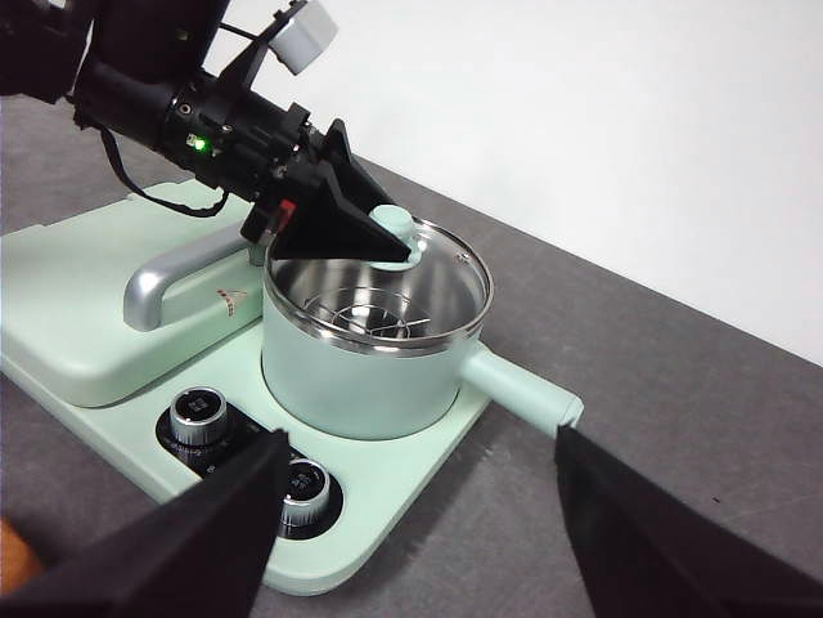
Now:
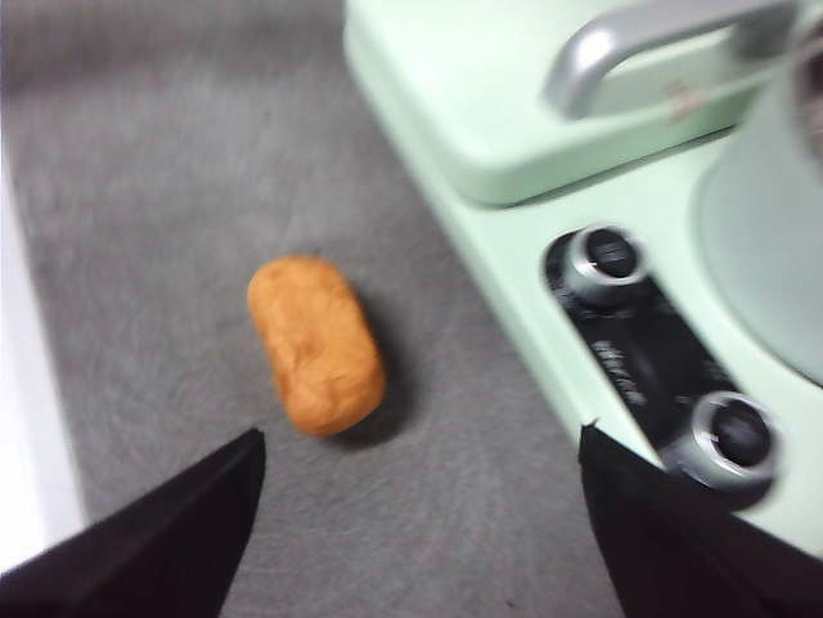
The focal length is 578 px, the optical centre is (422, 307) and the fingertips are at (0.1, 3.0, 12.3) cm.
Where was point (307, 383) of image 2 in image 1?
out of view
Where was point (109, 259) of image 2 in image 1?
out of view
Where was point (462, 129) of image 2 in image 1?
[67, 354]
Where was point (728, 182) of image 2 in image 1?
[269, 343]
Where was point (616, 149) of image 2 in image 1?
[194, 339]
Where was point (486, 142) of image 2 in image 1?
[88, 357]
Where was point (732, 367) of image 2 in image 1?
[303, 446]
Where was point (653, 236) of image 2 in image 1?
[235, 387]
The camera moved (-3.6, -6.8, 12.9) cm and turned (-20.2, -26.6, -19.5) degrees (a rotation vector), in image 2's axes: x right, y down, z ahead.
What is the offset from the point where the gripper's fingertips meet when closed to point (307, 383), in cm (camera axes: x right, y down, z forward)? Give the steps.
In image 1: out of view, so can't triangulate
Estimated depth: about 24.6 cm
Right of the camera = (x - centre x) * depth / focal length = (307 - 422) * 24.6 / 578 = -4.9 cm
Down from the camera = (y - centre y) * depth / focal length = (383 - 307) * 24.6 / 578 = 3.2 cm
From the fingertips = (right, down, depth) - fingertips = (-4.9, 3.2, 24.6) - (0.1, 3.0, 12.3) = (-5.0, 0.2, 12.3) cm
Between the fingers? no
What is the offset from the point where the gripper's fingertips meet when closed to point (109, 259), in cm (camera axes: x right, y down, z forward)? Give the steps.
In image 1: out of view, so can't triangulate
Estimated depth: about 31.7 cm
Right of the camera: about -17.0 cm
Down from the camera: about -2.6 cm
From the fingertips = (right, down, depth) - fingertips = (-17.0, -2.6, 31.7) - (0.1, 3.0, 12.3) = (-17.1, -5.6, 19.4) cm
Between the fingers? no
